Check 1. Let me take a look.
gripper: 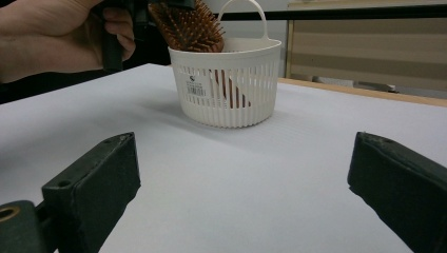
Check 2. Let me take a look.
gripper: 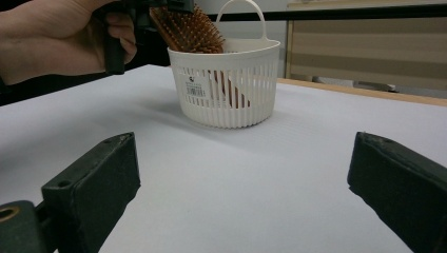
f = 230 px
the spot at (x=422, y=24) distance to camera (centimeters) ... 103
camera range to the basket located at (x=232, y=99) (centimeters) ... 29
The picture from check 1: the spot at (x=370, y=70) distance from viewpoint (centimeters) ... 124
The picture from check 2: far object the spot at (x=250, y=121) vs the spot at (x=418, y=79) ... spot at (x=418, y=79)
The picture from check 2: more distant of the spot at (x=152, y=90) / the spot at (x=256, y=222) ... spot at (x=152, y=90)
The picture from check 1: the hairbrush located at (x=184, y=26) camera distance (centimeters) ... 33
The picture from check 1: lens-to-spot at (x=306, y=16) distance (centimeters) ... 104
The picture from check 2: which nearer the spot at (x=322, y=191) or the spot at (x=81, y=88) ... spot at (x=322, y=191)
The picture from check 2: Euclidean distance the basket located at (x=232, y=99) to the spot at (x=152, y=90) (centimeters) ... 25
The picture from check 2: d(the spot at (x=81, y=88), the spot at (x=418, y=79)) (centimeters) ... 145
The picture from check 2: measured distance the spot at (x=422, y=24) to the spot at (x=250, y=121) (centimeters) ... 122
